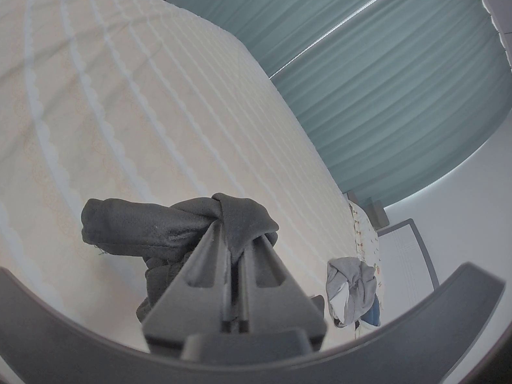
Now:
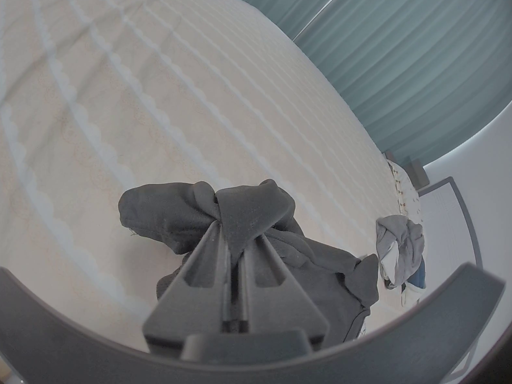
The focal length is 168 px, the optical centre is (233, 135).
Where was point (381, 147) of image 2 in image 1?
[344, 187]
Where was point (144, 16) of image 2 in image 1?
[125, 38]
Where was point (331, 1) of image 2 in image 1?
[313, 46]
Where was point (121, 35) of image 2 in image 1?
[97, 55]
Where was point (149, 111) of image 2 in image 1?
[107, 140]
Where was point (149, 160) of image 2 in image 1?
[99, 188]
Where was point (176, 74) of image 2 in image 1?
[141, 105]
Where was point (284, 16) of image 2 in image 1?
[267, 53]
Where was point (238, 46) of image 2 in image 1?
[212, 81]
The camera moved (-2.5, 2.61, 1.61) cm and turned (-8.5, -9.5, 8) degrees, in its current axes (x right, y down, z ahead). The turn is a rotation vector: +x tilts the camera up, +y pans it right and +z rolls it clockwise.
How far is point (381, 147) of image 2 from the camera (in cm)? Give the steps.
Same point in image 1: (344, 187)
Lens distortion: too large to triangulate
Depth ≈ 125.9 cm
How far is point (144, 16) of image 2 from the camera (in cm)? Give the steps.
Same point in image 1: (125, 38)
Lens distortion: too large to triangulate
Depth ≈ 27.1 cm
